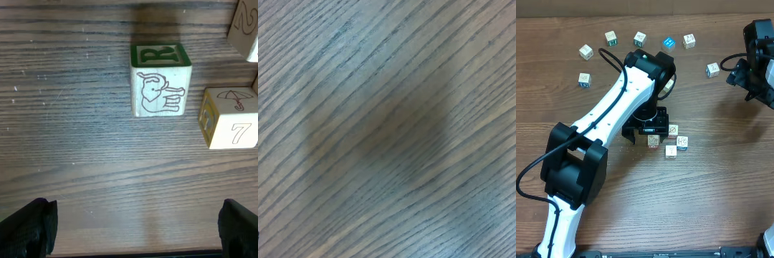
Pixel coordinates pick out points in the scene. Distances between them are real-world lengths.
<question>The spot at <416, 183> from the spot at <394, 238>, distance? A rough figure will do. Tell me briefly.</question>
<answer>Straight line: 50 mm.</answer>
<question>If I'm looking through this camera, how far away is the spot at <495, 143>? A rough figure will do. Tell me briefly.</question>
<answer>Estimated at 201 mm.</answer>
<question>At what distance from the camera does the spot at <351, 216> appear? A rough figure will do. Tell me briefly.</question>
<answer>I'd estimate 210 mm.</answer>
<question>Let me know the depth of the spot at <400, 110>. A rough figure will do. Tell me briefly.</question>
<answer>The spot at <400, 110> sits about 196 mm away.</answer>
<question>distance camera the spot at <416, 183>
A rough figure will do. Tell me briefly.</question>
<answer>206 mm or so.</answer>
